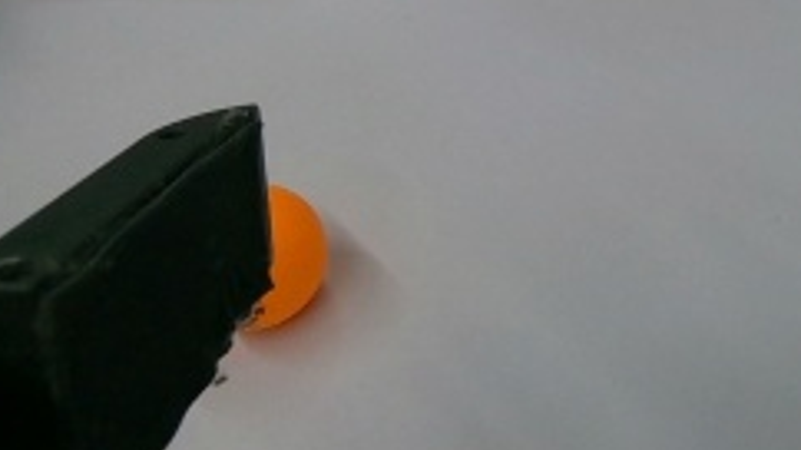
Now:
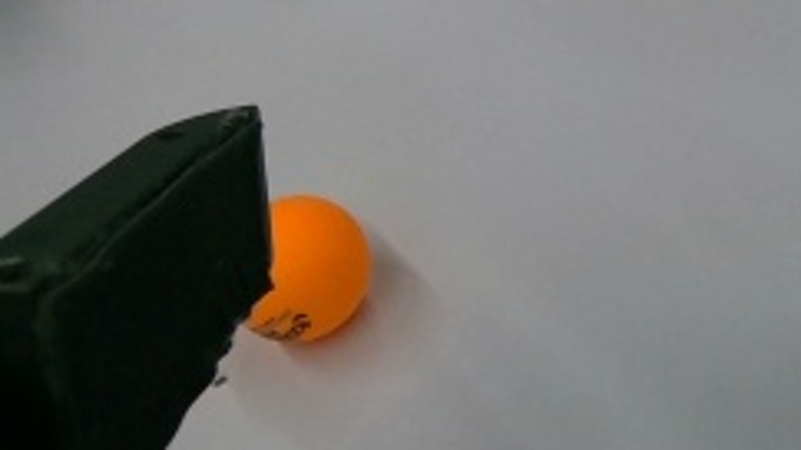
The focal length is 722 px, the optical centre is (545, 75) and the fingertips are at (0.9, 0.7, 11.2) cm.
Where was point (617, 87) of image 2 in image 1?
[587, 81]
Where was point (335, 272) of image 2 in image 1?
[295, 261]
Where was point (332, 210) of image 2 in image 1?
[292, 199]
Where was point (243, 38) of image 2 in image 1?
[211, 39]
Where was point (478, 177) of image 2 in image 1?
[443, 167]
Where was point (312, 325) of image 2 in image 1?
[267, 312]
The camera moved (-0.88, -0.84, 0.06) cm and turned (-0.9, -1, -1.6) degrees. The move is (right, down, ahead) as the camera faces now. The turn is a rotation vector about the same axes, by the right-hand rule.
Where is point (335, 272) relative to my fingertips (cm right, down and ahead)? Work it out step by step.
In image 1: (295, 261)
Lens distortion: small
With the camera's turn undone = (295, 261) rotated by (0.9, 1, 1.6) degrees = (305, 241)
Parallax in y = 241 - 272 = -31 px
Pixels from centre = 241 - 75 = 166 px
Depth = (focal length * move down - pixels from centre * move ahead) / parallax = (722 * (-0.84) - 166 * 0.06) / (-31) = (-606.48 - 9.96) / (-31) = -616.44 / (-31) = 19.9 cm
Right of the camera = (x - centre x) * depth / focal length = (335 - 545) * 19.9 / 722 = -5.8 cm
Down from the camera = (y - centre y) * depth / focal length = (272 - 75) * 19.9 / 722 = 5.4 cm
From the fingertips = (right, down, depth) - fingertips = (-5.8, 5.4, 19.9) - (0.9, 0.7, 11.2) = (-6.7, 4.7, 8.7) cm
Would the fingertips close on that exact spot? no
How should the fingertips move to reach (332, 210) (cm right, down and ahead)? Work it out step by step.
In image 1: (292, 199)
Lens distortion: small
With the camera's turn undone = (292, 199) rotated by (0.9, 1, 1.6) degrees = (304, 180)
Parallax in y = 180 - 210 = -30 px
Pixels from centre = 180 - 75 = 105 px
Depth = (focal length * move down - pixels from centre * move ahead) / parallax = (722 * (-0.84) - 105 * 0.06) / (-30) = (-606.48 - 6.3) / (-30) = -612.78 / (-30) = 20.4 cm
Right of the camera = (x - centre x) * depth / focal length = (332 - 545) * 20.4 / 722 = -6.0 cm
Down from the camera = (y - centre y) * depth / focal length = (210 - 75) * 20.4 / 722 = 3.8 cm
From the fingertips = (right, down, depth) - fingertips = (-6.0, 3.8, 20.4) - (0.9, 0.7, 11.2) = (-6.9, 3.1, 9.2) cm
Would the fingertips close on that exact spot? no
